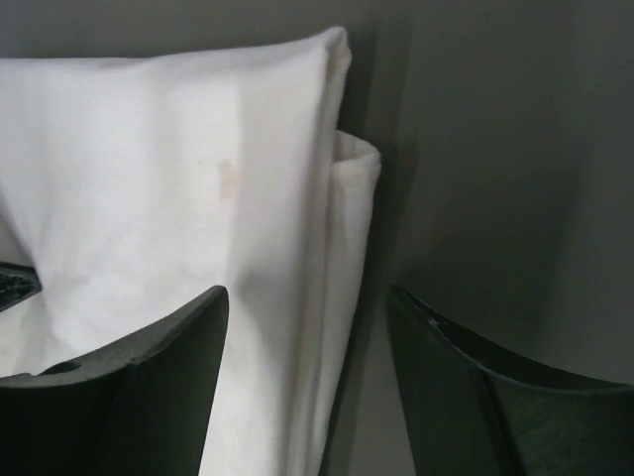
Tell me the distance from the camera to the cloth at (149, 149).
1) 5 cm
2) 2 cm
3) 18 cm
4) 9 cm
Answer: 3
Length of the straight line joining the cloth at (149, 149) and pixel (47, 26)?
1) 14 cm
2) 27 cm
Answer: 1
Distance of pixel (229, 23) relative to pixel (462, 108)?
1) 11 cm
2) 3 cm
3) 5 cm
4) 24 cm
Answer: 1
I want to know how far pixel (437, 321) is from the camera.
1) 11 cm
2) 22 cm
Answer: 1
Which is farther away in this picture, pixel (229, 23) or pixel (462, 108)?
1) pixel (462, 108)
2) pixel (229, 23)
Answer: 2
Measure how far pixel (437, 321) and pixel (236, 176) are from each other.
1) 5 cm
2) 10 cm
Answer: 2
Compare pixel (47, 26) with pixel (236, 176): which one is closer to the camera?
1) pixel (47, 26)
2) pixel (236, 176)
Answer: 2
